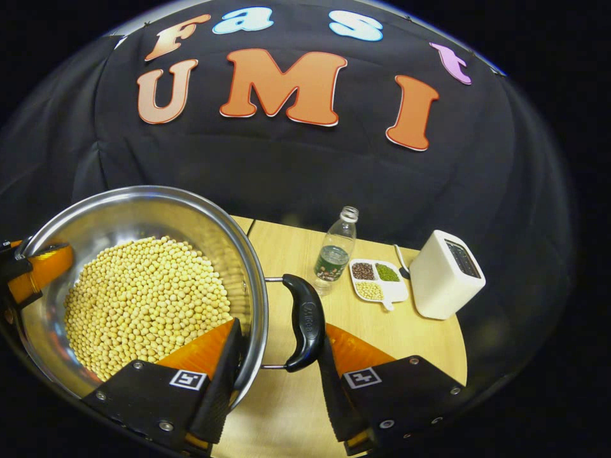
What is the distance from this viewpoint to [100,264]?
0.467 ft

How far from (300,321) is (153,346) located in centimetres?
12.4

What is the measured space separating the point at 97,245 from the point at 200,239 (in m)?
0.139

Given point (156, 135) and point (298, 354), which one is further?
point (156, 135)

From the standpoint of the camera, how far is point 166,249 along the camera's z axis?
7.40 inches

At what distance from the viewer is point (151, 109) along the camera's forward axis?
0.381 metres

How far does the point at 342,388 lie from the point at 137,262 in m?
0.222

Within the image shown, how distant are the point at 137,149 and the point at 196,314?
59.7cm

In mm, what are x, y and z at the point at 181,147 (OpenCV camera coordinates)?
(-333, -277, 480)

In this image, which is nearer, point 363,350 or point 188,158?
point 363,350

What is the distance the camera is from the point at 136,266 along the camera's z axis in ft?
0.528

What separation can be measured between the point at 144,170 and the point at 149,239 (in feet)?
1.515

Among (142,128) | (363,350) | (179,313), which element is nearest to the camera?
(363,350)

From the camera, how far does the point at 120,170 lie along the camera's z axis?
1.405ft

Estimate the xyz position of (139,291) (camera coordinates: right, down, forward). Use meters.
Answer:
(-0.153, 0.064, 0.142)

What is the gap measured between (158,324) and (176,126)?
1.902 feet

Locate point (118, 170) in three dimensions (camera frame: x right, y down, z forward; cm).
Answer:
(-54.9, -23.0, 42.3)

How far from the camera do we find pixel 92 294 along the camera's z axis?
0.114 meters

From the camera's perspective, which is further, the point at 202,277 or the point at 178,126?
the point at 178,126

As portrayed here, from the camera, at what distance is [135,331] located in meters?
0.110

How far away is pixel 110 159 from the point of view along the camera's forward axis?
39.2cm

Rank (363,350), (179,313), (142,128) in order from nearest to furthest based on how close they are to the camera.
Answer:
(363,350), (179,313), (142,128)

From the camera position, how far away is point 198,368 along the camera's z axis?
6.6 cm
